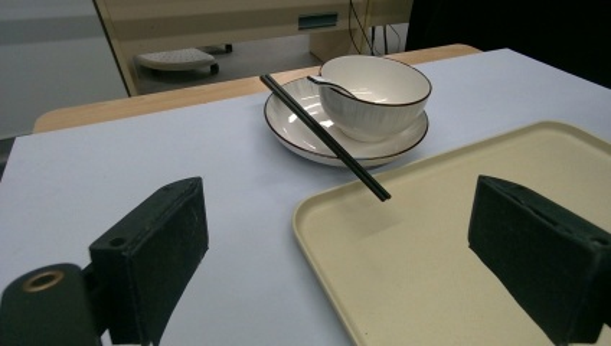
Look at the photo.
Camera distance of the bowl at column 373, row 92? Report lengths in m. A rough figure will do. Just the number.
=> 0.36
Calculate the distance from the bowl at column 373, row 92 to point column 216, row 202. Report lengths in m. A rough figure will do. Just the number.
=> 0.22
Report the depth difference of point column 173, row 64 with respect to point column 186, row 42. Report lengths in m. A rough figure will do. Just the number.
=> 0.36
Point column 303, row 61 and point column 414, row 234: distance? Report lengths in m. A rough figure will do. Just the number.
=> 1.90
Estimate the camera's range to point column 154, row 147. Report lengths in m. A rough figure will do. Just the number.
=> 0.34
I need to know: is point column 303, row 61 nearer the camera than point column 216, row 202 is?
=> No
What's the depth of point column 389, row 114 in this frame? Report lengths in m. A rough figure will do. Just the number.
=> 0.29
